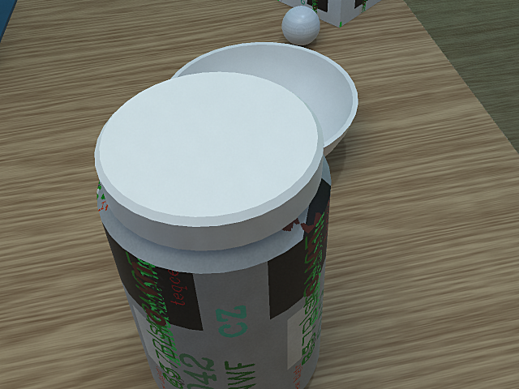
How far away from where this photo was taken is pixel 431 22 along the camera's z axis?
5.945 feet

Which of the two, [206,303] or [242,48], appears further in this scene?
[242,48]

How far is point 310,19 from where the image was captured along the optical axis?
1.489 ft

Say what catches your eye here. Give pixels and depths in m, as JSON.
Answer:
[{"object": "jar", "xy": [219, 228], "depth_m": 0.179}]

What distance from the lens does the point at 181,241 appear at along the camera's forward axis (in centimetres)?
18.4

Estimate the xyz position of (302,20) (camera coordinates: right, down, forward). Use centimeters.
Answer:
(3.1, -12.6, 45.2)

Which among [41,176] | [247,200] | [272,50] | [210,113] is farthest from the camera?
[272,50]

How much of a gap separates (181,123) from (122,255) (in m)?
0.047

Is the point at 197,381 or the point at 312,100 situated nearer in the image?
the point at 197,381

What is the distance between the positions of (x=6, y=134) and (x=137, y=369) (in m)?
0.204

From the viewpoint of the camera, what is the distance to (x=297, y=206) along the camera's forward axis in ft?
0.624

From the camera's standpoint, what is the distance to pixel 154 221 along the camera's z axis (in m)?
0.181

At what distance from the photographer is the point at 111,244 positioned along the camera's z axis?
0.208m

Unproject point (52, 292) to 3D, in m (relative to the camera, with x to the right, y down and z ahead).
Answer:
(-0.108, 0.051, 0.324)

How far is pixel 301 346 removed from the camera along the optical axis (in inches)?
9.67

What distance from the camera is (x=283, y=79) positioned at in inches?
16.31

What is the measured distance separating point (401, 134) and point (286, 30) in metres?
0.123
